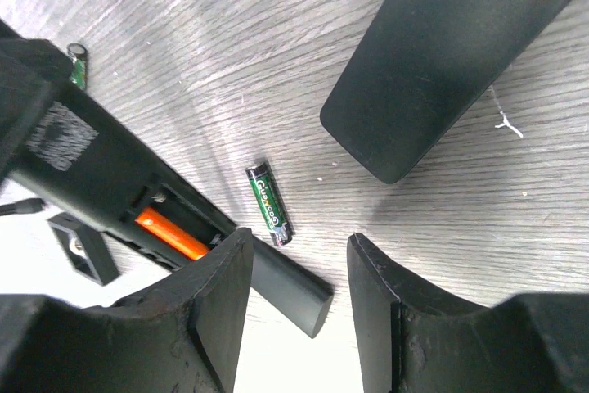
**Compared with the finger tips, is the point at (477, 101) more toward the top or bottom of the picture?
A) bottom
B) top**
B

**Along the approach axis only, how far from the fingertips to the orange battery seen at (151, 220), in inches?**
0.3 inches

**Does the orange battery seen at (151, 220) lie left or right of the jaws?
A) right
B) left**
B

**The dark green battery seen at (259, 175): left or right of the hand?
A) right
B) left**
B

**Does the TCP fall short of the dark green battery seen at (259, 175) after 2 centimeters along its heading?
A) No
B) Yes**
B

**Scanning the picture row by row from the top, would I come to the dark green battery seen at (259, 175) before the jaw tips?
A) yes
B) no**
A

